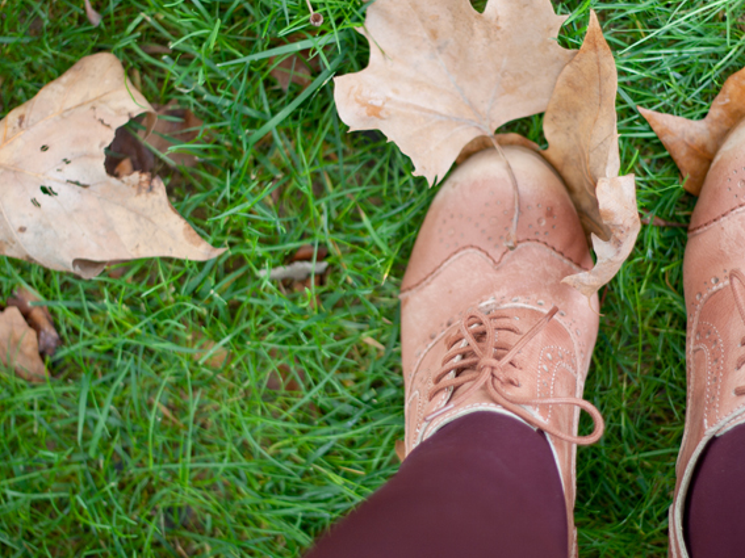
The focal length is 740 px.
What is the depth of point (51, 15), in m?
0.403
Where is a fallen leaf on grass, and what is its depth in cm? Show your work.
Pixel: (593, 156)
Opposite edges: (590, 15), (606, 280)
Span in pixels = √((606 - 590)² + (280 - 15)²) = 265 px
Physical span ≈ 11.7 cm
Depth = focal length × physical span / span in pixels = 740 × 11.7 / 265 = 32.7 cm
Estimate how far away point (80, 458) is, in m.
0.423
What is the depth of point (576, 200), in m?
0.389
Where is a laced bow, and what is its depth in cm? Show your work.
Pixel: (493, 370)
Opposite edges: (447, 338), (601, 436)
Span in pixels = √((601 - 447)² + (436 - 338)²) = 183 px
Physical span ≈ 8.9 cm
Depth = focal length × physical span / span in pixels = 740 × 8.9 / 183 = 36.0 cm
